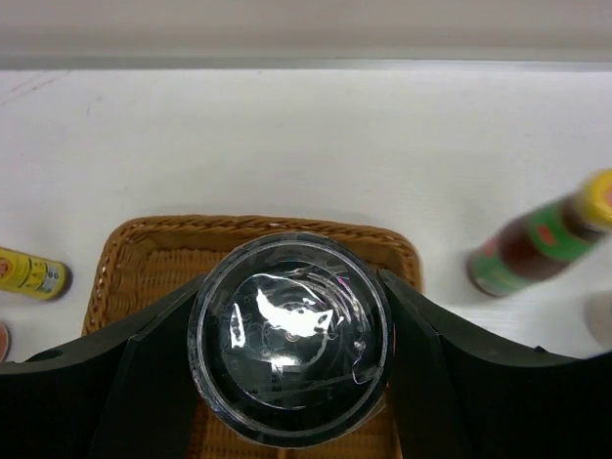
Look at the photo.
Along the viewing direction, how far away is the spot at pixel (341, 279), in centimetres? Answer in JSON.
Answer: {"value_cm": 12.1}
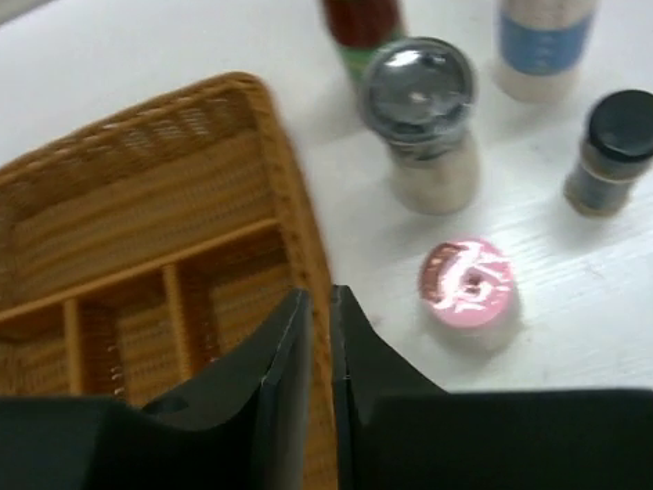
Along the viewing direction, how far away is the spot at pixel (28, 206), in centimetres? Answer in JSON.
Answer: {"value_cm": 48.1}
